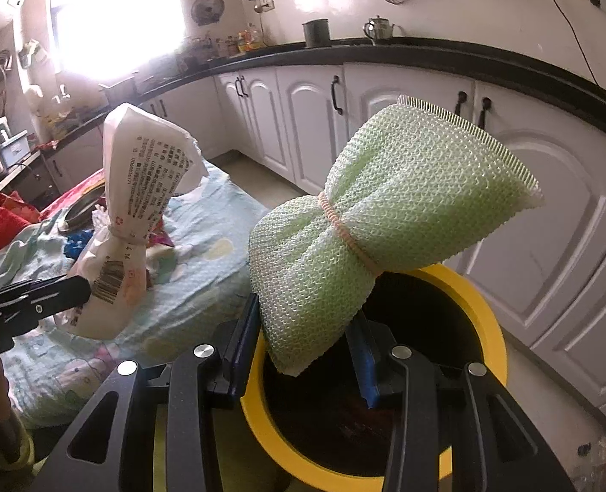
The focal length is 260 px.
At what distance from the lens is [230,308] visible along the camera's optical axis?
25.5 centimetres

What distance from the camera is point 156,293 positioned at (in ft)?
0.849

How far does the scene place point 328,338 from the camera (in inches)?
3.85

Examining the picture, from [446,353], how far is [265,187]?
4.479ft

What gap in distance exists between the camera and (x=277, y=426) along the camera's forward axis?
201 millimetres

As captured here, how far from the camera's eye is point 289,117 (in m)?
1.006

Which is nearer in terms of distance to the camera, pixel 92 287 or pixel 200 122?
pixel 92 287

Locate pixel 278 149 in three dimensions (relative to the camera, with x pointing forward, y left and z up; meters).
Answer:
(1.258, 0.123, 0.484)

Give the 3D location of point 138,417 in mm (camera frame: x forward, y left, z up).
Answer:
(51, 46, -49)

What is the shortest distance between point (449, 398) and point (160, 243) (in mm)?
347

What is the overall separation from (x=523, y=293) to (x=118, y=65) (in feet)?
8.730

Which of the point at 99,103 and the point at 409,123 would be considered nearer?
the point at 409,123

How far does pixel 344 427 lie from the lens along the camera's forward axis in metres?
0.291

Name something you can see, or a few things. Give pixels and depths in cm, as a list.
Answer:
- bin (493, 341): 21.1 cm
- green foam wrap (390, 213): 8.5 cm

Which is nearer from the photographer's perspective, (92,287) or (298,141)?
(92,287)

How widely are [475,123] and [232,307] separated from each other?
0.557 metres

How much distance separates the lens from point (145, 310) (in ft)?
0.792

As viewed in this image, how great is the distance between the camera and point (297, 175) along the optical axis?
124.2 cm
